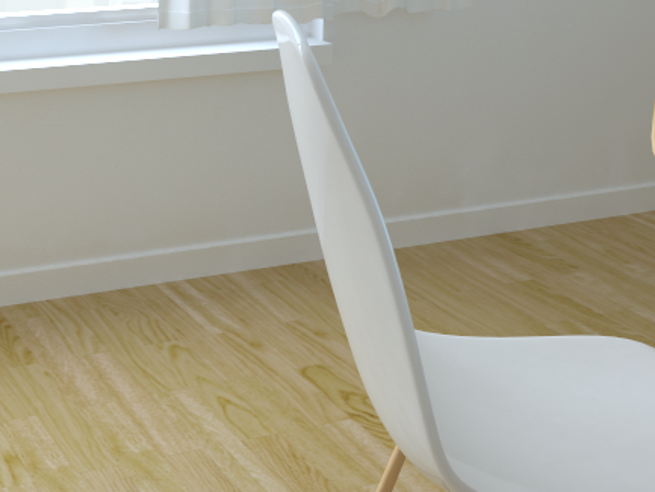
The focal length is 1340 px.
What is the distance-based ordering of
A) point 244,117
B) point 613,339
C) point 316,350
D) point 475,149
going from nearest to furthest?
point 613,339, point 316,350, point 244,117, point 475,149

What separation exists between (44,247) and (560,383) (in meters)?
1.63

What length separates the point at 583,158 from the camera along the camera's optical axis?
3.65 metres

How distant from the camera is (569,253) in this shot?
3.45m

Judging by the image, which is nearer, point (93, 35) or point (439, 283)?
point (93, 35)

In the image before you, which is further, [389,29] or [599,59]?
[599,59]

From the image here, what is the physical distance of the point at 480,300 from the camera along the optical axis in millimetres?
3114

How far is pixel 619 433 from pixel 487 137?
203cm

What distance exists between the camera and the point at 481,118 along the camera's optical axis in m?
3.45

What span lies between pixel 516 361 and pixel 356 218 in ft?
1.58

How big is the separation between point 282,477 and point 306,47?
1.22 metres

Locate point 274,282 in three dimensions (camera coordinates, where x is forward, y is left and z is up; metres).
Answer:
(3.17, 0.13, -0.08)

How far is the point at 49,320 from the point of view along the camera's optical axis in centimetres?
289

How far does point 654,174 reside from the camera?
3790 millimetres

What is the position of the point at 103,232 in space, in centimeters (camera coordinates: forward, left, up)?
(302, 51, 3)

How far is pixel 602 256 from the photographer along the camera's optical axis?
3.43 metres

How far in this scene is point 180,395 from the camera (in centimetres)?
257

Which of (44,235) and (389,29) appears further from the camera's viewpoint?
(389,29)

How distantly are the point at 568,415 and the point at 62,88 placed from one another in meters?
1.65

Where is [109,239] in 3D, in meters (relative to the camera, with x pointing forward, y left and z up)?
(3.04, 0.50, 0.01)

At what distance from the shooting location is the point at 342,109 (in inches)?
128

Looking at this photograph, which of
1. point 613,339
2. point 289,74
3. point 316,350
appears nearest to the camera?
point 289,74

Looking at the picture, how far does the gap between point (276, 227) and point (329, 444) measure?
3.04 ft
